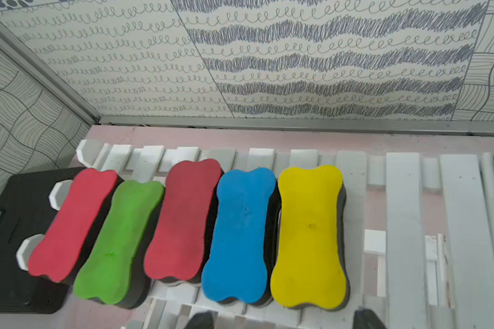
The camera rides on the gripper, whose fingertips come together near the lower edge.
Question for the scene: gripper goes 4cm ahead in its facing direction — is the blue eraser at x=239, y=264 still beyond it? yes
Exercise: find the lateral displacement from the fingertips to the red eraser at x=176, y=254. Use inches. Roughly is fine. left 2in
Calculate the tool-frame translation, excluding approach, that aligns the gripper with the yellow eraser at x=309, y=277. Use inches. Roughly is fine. right 1in, down 1in
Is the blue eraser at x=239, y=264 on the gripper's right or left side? left
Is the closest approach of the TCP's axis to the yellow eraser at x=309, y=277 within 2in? yes
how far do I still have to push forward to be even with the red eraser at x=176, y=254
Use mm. 67mm
